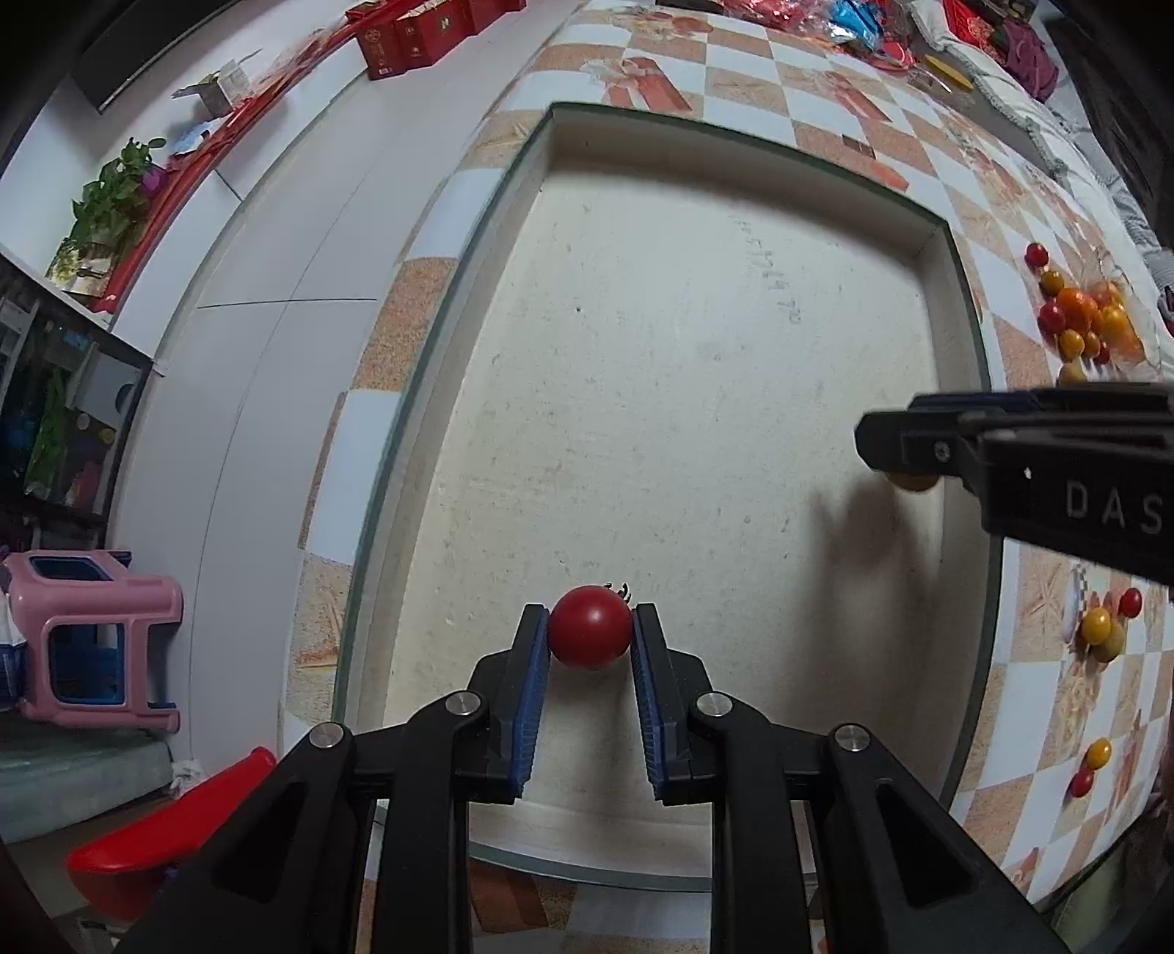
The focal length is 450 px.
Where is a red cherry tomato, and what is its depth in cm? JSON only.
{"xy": [588, 634], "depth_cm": 10.9}
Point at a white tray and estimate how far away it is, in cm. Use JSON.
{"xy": [674, 316], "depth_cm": 16.3}
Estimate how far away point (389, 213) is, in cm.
87.7
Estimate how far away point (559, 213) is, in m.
0.175
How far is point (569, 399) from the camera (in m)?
0.156
